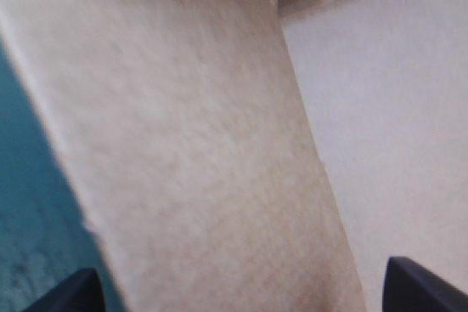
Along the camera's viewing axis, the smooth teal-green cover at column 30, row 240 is 7.5in out.
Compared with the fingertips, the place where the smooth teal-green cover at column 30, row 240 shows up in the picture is higher.
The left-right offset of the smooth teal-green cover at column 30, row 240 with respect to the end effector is 3.7in to the left.
